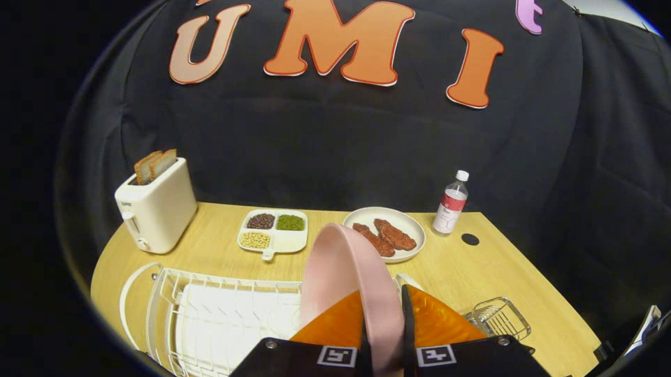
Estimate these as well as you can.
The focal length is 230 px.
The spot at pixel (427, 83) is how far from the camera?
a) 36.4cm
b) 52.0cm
b
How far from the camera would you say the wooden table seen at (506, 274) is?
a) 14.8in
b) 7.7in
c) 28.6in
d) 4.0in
a
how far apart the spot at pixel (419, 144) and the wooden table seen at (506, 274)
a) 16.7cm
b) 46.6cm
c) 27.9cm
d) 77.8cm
b
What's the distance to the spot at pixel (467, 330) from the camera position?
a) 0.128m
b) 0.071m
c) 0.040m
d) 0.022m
b
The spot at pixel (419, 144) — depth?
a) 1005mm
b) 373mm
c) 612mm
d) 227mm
c
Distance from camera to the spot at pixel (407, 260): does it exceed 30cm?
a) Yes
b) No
a
